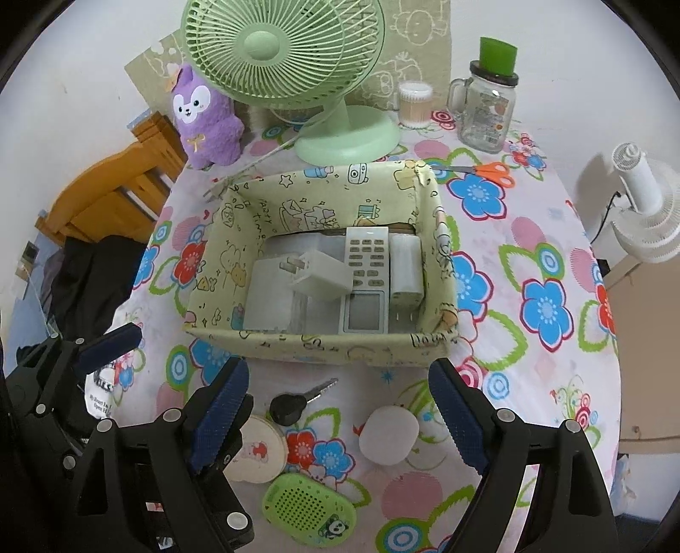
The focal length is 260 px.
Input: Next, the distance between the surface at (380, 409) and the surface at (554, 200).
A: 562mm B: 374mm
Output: B
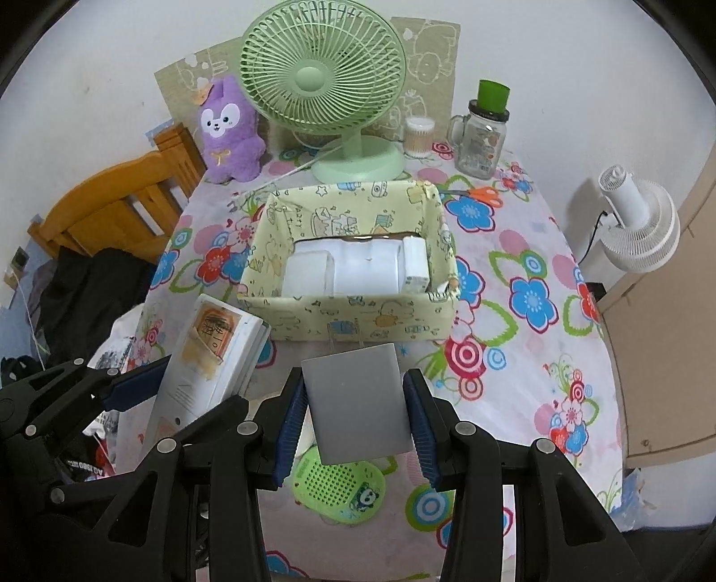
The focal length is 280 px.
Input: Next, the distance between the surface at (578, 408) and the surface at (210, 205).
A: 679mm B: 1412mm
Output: A
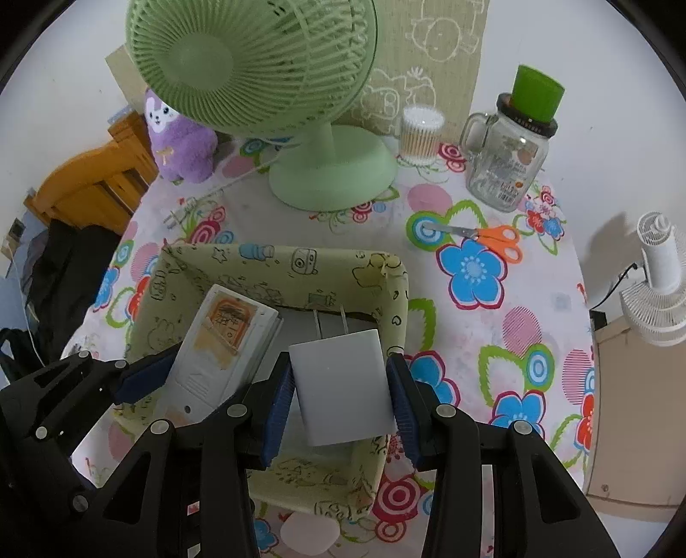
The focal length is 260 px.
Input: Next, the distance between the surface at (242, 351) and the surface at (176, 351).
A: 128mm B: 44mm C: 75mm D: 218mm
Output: B
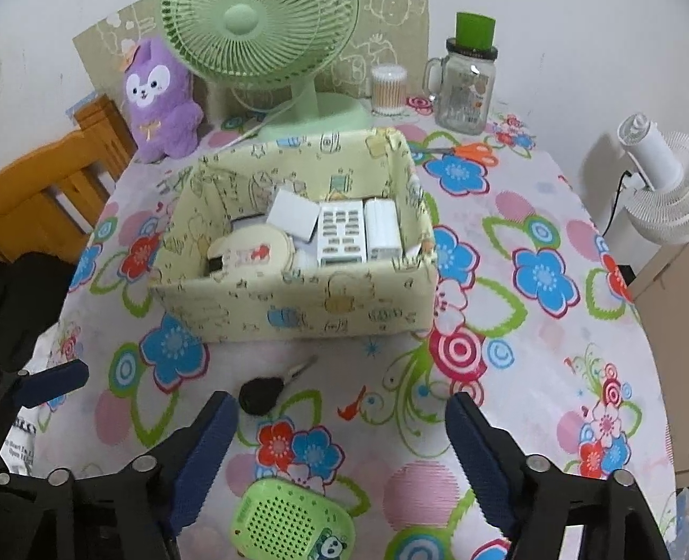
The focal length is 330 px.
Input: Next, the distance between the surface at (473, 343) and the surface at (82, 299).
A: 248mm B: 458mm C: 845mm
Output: B
